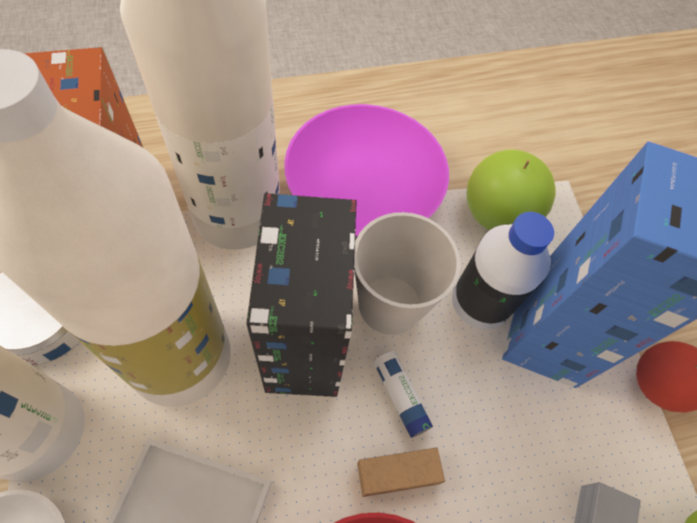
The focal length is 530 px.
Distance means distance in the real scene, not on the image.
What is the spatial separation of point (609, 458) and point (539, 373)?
86 millimetres

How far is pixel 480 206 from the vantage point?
501 millimetres

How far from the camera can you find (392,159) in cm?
57.1

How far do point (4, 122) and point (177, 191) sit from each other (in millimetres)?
362

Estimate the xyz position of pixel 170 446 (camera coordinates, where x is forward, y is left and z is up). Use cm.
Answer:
(41.5, 14.0, -14.5)

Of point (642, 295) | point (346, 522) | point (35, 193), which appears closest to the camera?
point (35, 193)

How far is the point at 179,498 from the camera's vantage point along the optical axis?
0.41m

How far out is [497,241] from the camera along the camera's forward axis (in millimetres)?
411

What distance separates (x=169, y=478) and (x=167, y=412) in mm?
52

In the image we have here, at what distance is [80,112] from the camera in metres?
0.39

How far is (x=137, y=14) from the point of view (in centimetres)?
30.3

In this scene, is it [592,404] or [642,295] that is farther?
[592,404]

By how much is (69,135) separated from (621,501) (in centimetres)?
43.5

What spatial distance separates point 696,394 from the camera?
16.76 inches

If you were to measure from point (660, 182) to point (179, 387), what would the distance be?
34.9 cm

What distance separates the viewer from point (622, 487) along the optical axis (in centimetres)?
43.5

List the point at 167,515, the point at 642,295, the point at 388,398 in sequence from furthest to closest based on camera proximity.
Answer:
the point at 388,398 > the point at 167,515 > the point at 642,295

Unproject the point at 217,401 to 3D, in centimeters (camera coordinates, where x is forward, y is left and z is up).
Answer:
(44.4, 11.0, -11.7)

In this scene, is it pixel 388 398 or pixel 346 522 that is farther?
pixel 388 398

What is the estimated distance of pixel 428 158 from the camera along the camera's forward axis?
553 mm

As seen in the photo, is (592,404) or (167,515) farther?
(592,404)

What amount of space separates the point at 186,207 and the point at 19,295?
16.6 centimetres

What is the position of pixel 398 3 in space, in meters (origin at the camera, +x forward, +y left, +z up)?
(1.980, -0.187, 0.962)
